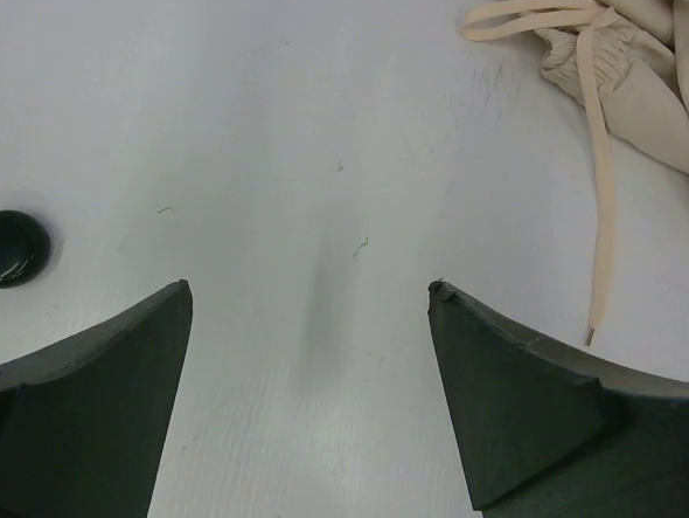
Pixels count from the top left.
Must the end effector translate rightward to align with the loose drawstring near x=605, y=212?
Yes.
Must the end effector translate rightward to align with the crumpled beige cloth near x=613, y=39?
Yes.
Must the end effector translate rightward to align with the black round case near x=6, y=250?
No.
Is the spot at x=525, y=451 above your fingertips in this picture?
No.
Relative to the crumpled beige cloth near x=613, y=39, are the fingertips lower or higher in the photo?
Lower.
